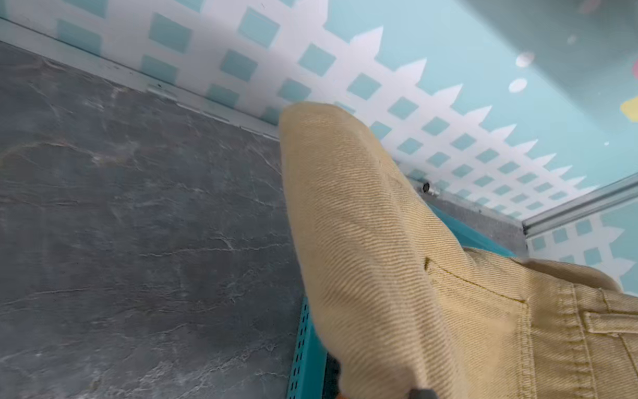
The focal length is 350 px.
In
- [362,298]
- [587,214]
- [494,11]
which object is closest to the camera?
[362,298]

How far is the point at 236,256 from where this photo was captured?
0.349m

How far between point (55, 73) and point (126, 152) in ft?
0.251

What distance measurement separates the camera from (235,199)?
372 millimetres

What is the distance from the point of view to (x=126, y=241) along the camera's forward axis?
0.312m

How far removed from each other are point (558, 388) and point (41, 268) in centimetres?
36.4

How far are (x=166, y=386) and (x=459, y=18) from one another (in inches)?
15.23

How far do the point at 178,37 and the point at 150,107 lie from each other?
6.6 centimetres

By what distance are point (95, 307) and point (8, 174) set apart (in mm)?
106

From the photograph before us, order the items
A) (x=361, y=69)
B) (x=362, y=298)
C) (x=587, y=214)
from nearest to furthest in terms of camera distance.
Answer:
(x=362, y=298) < (x=361, y=69) < (x=587, y=214)

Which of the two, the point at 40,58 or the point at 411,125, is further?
the point at 411,125

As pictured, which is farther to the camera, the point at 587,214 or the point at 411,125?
the point at 587,214

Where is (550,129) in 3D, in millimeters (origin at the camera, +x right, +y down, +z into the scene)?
(332, -96, 453)

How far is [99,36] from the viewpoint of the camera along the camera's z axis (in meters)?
0.365

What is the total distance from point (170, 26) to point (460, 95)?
30.6 centimetres

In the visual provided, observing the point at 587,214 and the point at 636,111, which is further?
the point at 587,214

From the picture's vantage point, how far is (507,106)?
0.420 meters

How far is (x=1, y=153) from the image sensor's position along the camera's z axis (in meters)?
0.299

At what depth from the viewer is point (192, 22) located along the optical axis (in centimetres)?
34.8

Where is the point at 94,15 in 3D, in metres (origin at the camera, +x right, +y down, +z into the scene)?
(-0.184, -0.145, 0.348)

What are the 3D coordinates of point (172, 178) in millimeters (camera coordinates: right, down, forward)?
(-127, -16, 350)

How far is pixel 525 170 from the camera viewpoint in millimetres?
545

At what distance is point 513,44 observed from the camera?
1.129ft
